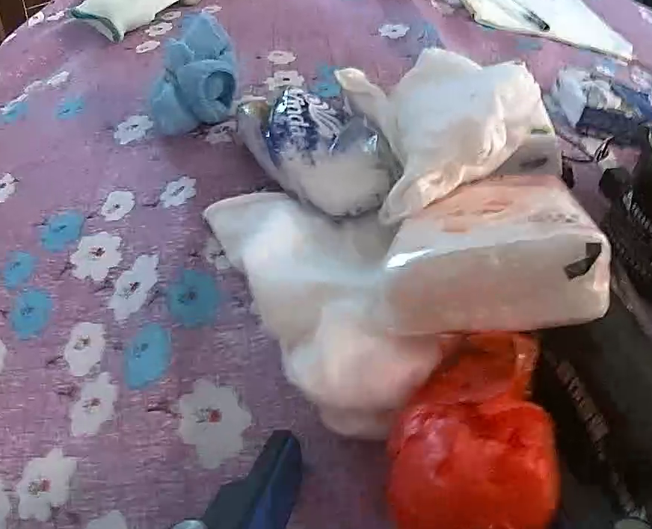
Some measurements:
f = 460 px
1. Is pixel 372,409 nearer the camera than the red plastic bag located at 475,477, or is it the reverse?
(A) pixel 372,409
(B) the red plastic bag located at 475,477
(B) the red plastic bag located at 475,477
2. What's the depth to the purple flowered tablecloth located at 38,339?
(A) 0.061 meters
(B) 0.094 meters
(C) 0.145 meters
(C) 0.145 meters
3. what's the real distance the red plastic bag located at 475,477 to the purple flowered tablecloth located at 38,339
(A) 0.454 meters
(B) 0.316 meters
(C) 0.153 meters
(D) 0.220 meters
(C) 0.153 meters
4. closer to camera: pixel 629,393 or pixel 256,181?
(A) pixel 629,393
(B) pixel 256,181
(A) pixel 629,393
